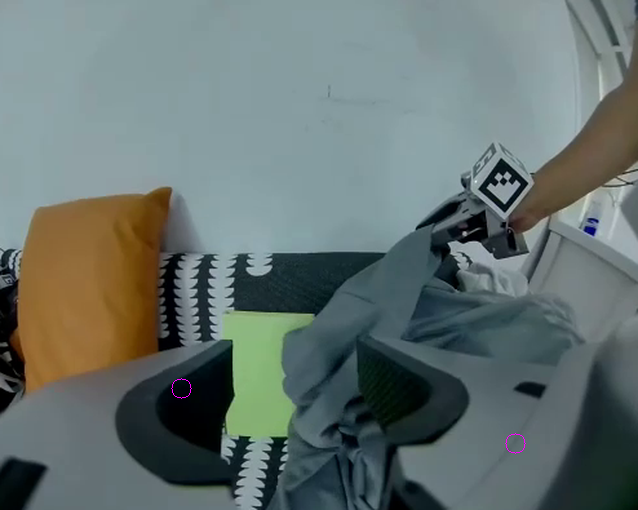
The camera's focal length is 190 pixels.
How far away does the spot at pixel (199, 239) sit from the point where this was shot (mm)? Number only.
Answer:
323
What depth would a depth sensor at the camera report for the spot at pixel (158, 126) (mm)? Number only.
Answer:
217
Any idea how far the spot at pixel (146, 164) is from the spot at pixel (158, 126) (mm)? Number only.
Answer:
72
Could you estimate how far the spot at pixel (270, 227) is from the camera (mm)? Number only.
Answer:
346
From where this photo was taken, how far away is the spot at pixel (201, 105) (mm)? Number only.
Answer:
223
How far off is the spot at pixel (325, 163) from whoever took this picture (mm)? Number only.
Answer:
312
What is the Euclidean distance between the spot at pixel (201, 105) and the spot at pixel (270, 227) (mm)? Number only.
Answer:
243
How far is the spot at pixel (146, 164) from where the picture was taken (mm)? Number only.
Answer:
240
